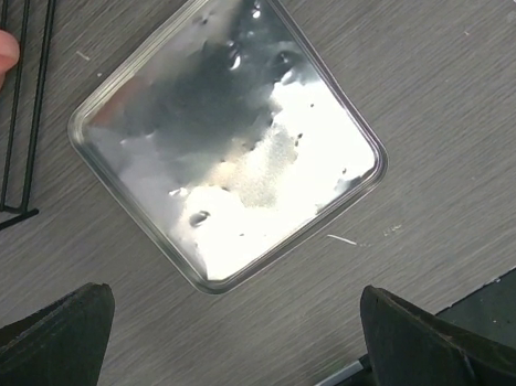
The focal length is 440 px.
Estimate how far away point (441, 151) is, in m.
0.320
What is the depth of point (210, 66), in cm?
31.5
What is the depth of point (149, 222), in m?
0.356
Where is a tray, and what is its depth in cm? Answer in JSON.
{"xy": [223, 133], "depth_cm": 32.9}
